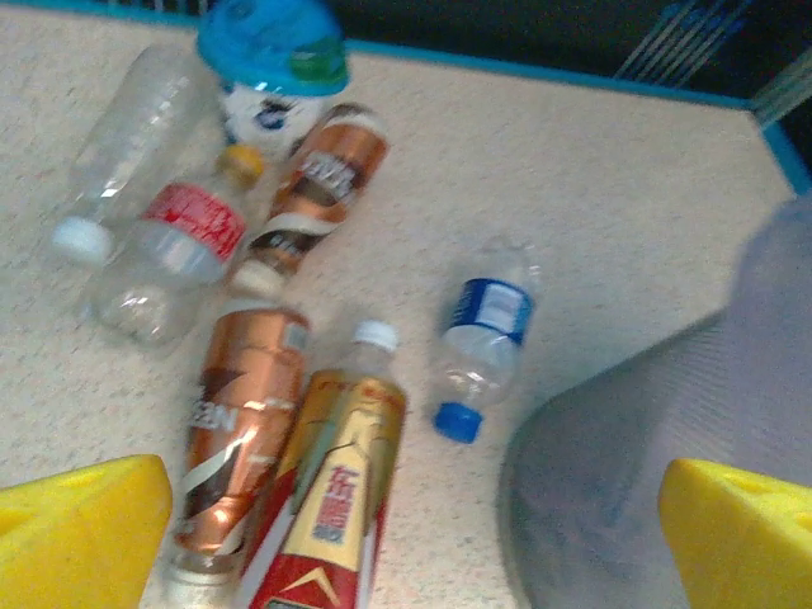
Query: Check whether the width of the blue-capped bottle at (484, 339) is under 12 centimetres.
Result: Yes.
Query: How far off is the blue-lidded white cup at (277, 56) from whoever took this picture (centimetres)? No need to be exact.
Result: I'd estimate 32 centimetres.
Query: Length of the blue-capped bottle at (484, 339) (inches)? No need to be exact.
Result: That's around 6 inches.
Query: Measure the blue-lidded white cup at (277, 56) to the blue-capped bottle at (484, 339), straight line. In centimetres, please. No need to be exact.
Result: Around 23 centimetres, point to point.
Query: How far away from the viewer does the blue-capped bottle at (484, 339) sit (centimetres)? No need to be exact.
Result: About 34 centimetres from the camera.
